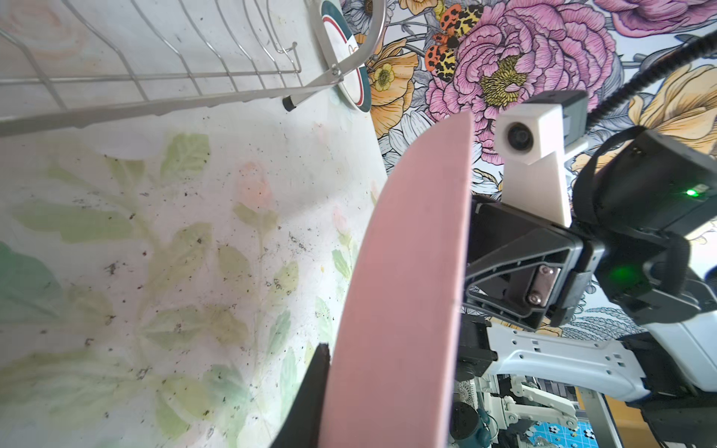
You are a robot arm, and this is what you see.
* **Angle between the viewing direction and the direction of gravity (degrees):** 65°
